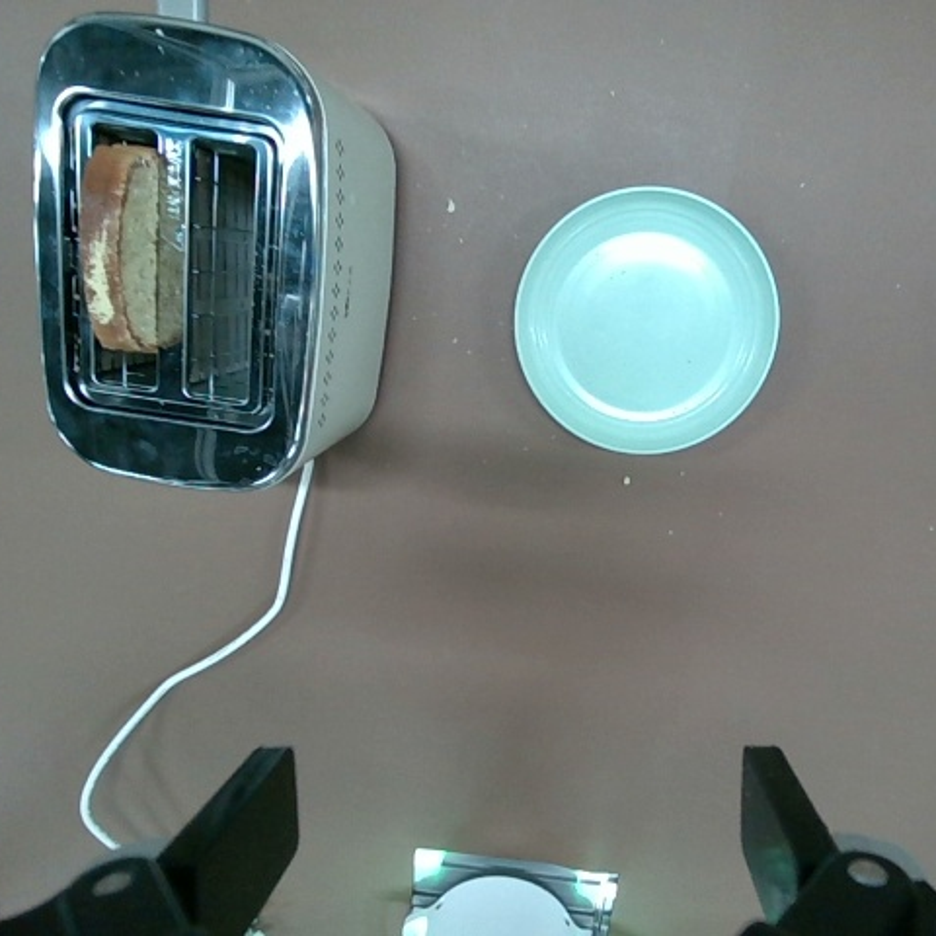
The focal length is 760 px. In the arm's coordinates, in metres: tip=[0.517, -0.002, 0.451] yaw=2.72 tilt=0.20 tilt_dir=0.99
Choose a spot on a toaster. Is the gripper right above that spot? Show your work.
Toaster: at (279, 170)
Spot straight below the gripper: (574, 395)
Offset right in the picture ≈ -0.148 m
Offset up in the picture ≈ 0.152 m
Picture right, in the arm's axes = (cos(yaw), sin(yaw)) = (cos(2.72), sin(2.72)) = (-0.912, 0.409)
Picture up, in the arm's axes = (-sin(yaw), cos(yaw)) = (-0.409, -0.912)
Move = offset right · picture right + offset up · picture up = -0.148 · (-0.912, 0.409) + 0.152 · (-0.409, -0.912) = (0.073, -0.199) m
Target = tip + move = (0.517, -0.002) + (0.073, -0.199) = (0.590, -0.201) m
Distance to move = √(0.073² + (-0.199)²) = 0.212 m
Lined up (within 0.02 m)? 0.212 ≥ 0.02, so no
